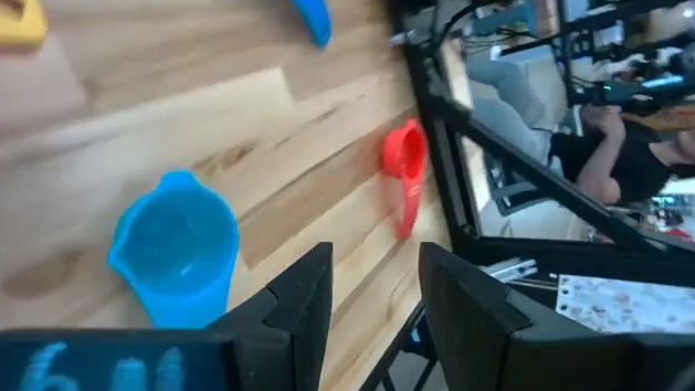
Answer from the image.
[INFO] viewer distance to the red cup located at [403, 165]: 401 millimeters
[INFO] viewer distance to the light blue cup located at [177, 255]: 218 millimeters
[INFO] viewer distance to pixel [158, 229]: 205 millimeters
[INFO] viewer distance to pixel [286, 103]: 302 millimeters
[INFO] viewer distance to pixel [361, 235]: 376 millimeters
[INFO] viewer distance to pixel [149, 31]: 220 millimeters
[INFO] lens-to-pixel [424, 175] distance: 483 millimeters
